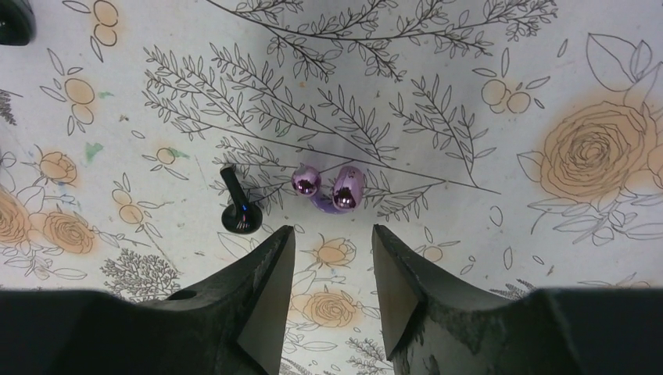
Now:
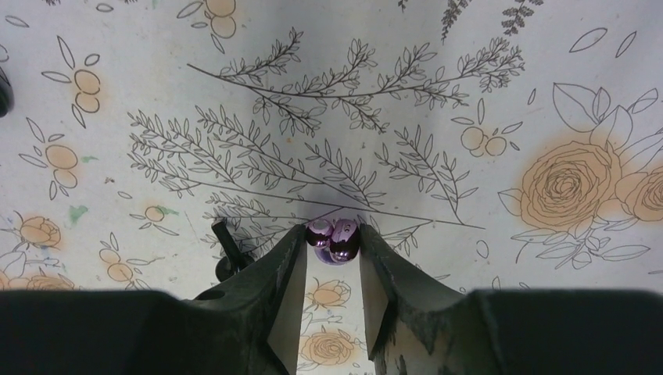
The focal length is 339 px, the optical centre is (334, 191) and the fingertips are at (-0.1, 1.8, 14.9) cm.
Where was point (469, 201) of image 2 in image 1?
[485, 162]
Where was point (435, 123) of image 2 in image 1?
[455, 74]
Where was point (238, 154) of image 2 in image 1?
[250, 97]
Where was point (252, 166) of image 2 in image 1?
[264, 111]
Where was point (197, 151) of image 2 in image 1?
[210, 91]
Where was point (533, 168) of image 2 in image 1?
[558, 129]
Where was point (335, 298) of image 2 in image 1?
[339, 257]
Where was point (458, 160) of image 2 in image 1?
[477, 116]
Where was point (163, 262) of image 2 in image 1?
[172, 207]
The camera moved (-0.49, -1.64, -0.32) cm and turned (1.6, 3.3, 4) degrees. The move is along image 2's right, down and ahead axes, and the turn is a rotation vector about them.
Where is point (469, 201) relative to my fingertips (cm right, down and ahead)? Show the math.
Match in image 1: (485, 162)
Lens distortion: small
Without the rotation = (485, 162) rotated by (-1.6, -3.3, -4) degrees = (460, 163)
Disparity in y = 163 - 201 = -38 px
Pixels from centre = 163 - 191 = -28 px
Depth = (focal length * move down - pixels from centre * move ahead) / disparity = (339 * (-1.64) - (-28) * (-0.32)) / (-38) = (-555.96 - 8.96) / (-38) = -564.92 / (-38) = 14.9 cm
Right of the camera = (x - centre x) * depth / focal length = (469 - 334) * 14.9 / 339 = 5.9 cm
Down from the camera = (y - centre y) * depth / focal length = (201 - 191) * 14.9 / 339 = 0.4 cm
Offset = (right, down, depth) - fingertips = (5.9, 0.4, 14.9) - (-0.1, 1.8, 14.9) = (6.0, -1.4, 0.0) cm
Between the fingers? no
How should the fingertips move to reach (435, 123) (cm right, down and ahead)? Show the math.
Match in image 1: (455, 74)
Lens distortion: small
Without the rotation = (455, 74) rotated by (-1.6, -3.3, -4) degrees = (425, 79)
Disparity in y = 79 - 123 = -44 px
Pixels from centre = 79 - 191 = -112 px
Depth = (focal length * move down - pixels from centre * move ahead) / disparity = (339 * (-1.64) - (-112) * (-0.32)) / (-44) = (-555.96 - 35.84) / (-44) = -591.8 / (-44) = 13.4 cm
Right of the camera = (x - centre x) * depth / focal length = (435 - 334) * 13.4 / 339 = 4.0 cm
Down from the camera = (y - centre y) * depth / focal length = (123 - 191) * 13.4 / 339 = -2.7 cm
Offset = (right, down, depth) - fingertips = (4.0, -2.7, 13.4) - (-0.1, 1.8, 14.9) = (4.1, -4.5, -1.5) cm
Between the fingers? no
